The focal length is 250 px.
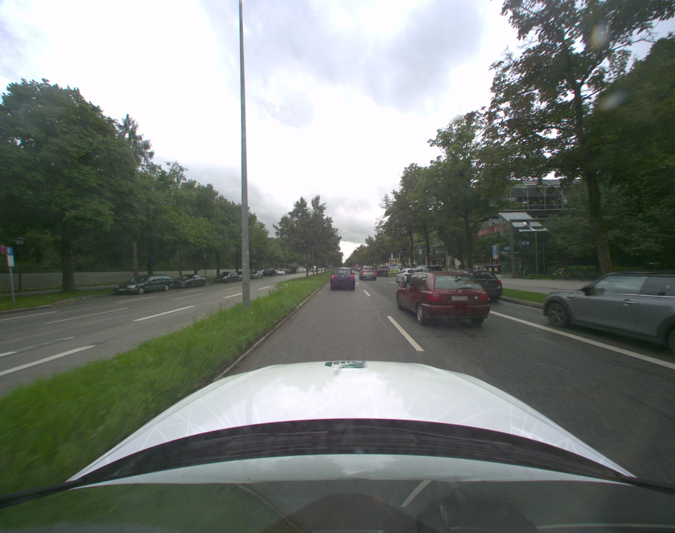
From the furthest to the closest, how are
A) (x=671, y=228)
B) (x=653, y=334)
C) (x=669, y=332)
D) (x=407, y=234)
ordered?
(x=407, y=234)
(x=671, y=228)
(x=653, y=334)
(x=669, y=332)

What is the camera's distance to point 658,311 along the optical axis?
169 inches

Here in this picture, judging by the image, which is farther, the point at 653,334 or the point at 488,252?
the point at 488,252

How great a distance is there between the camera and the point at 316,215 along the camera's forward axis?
2807cm

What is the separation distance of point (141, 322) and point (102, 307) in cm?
687

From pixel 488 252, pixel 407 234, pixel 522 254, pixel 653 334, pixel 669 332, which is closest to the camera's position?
pixel 669 332

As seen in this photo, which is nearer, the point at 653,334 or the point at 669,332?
the point at 669,332

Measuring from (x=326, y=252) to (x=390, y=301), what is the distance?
32.4 metres

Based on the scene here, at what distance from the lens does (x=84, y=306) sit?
12.8 m

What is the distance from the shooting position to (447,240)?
174 feet

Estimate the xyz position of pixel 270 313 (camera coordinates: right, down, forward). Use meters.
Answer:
(-1.83, 1.23, 6.45)

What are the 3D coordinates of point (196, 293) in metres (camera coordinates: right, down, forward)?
(-10.66, 2.02, 18.44)

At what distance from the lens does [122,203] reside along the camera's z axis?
62.8 ft

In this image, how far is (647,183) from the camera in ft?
63.4

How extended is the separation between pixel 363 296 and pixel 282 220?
60.1ft

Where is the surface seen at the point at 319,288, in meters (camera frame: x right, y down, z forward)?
(-1.59, 1.58, 17.48)

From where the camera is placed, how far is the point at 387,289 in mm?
17463

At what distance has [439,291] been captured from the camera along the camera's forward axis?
5687 mm

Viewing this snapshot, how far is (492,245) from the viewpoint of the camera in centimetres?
5104

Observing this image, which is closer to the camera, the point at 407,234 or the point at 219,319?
the point at 219,319

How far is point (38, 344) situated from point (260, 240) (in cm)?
4306

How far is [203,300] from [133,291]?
10.7m

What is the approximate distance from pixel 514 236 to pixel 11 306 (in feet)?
115
